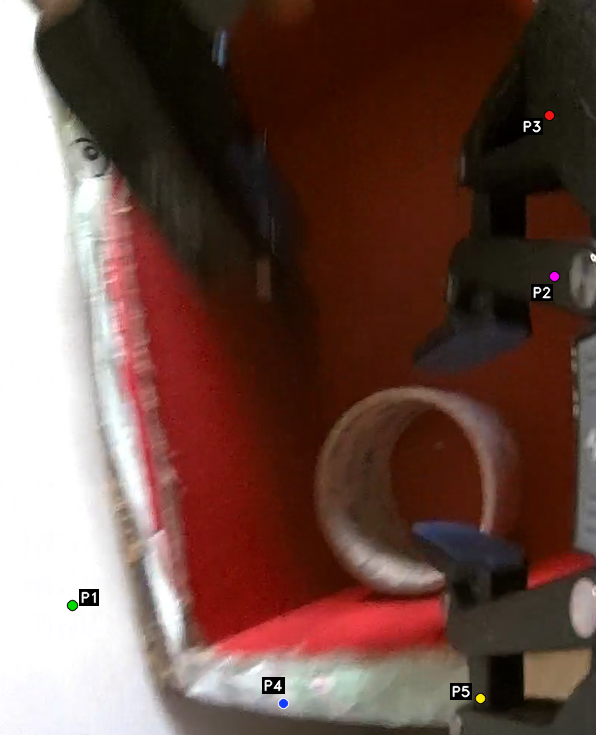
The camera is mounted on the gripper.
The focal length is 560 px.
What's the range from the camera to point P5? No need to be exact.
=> Approximately 3 in.
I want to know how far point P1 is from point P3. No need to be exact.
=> I get 17 in.
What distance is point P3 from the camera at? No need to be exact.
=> Depth: 3 in.
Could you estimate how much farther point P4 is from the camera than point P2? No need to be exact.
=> 10 in more distance.
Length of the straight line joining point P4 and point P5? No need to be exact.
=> My estimate is 11 in.
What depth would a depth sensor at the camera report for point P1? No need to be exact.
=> I'd say 15 in.
